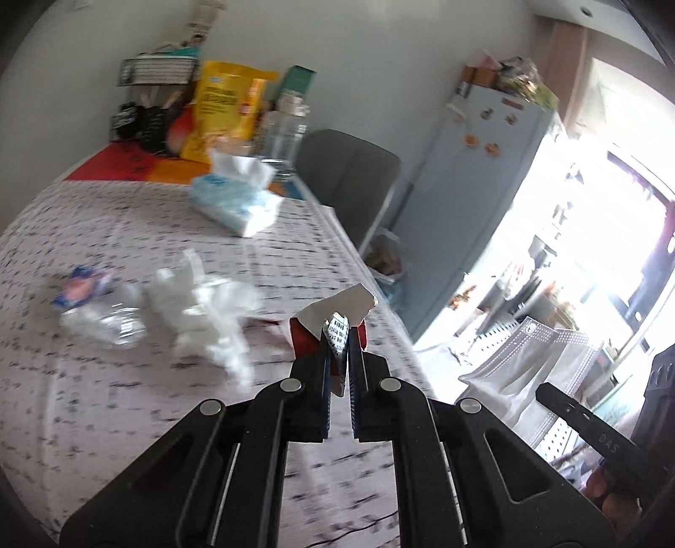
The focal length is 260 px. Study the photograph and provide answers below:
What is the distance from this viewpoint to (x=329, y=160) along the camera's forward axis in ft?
3.134

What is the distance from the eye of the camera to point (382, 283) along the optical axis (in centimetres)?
120.3

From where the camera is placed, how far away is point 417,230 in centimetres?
129.7

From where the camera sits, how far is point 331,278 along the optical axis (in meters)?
0.392

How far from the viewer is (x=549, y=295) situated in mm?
2261

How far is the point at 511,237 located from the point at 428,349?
81.9 centimetres

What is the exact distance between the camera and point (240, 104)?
548mm

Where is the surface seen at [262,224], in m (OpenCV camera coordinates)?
(-0.125, -0.077, 0.421)

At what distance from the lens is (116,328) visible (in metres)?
0.183

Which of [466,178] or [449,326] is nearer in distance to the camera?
[466,178]

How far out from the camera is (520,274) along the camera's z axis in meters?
1.420

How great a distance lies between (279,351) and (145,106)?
0.844 meters

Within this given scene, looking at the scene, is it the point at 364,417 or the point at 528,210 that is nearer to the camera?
the point at 364,417

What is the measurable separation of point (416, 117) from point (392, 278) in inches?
31.79

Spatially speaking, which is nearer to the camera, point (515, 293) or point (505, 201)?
point (505, 201)

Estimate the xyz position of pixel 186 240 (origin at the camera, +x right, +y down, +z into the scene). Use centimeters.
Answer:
(-21.9, -4.4, 33.2)

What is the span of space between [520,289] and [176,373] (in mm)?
2012
